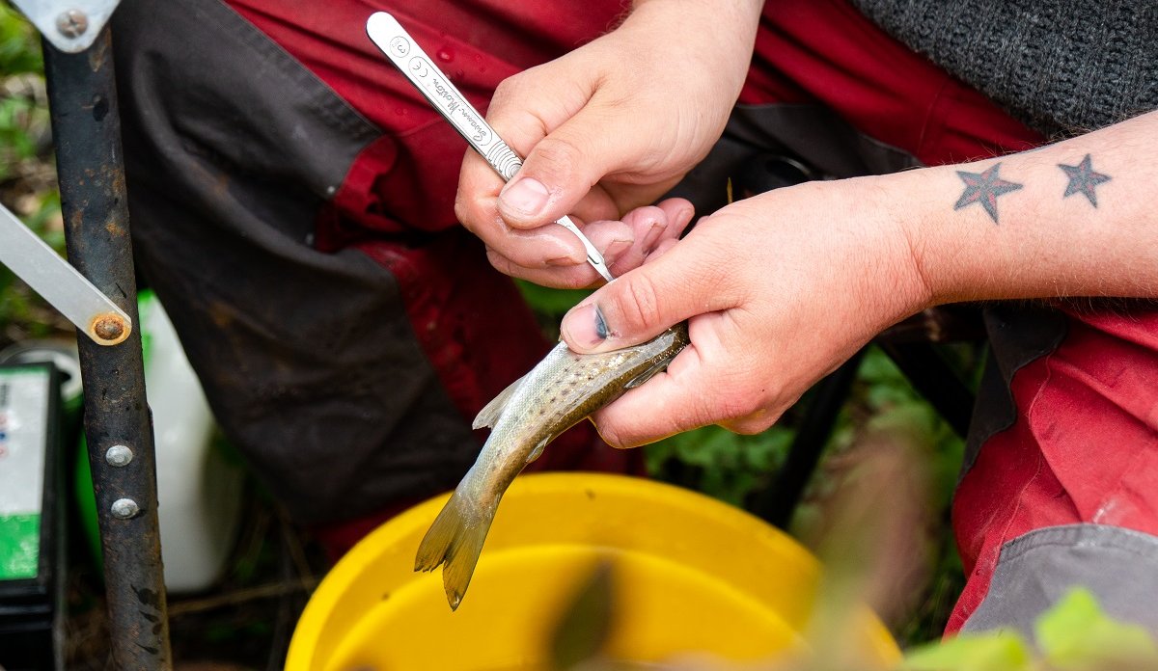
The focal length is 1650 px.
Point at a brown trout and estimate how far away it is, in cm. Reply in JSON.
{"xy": [528, 438], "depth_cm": 66.4}
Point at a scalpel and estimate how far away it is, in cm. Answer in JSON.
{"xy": [458, 111], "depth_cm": 65.4}
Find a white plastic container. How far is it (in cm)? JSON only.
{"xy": [185, 462], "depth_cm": 89.9}
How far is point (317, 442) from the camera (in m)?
0.83
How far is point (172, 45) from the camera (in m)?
0.71
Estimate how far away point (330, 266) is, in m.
0.76
